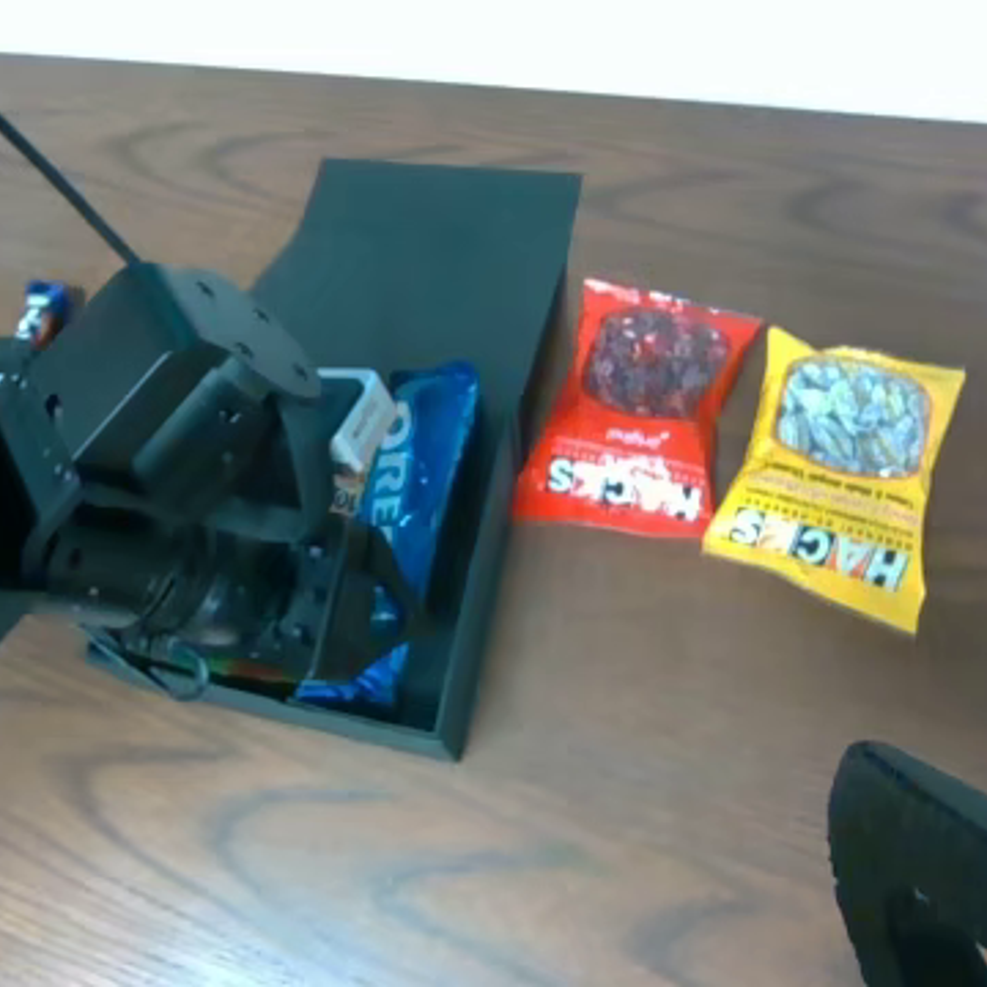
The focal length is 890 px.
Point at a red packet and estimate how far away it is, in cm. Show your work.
Position in the image: (615, 475)
Edge pixels: (560, 397), (713, 438)
Size in pixels = sqrt((713 - 560)^2 + (438 - 397)^2) = 158 px
Real size ≈ 9.2 cm
Depth = focal length * real size / size in pixels = 890 * 9.2 / 158 = 51.8 cm
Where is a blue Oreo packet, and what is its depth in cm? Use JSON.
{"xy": [407, 494], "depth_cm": 44.2}
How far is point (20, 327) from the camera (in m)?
0.637
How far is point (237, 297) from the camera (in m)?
0.290
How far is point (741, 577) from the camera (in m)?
0.504
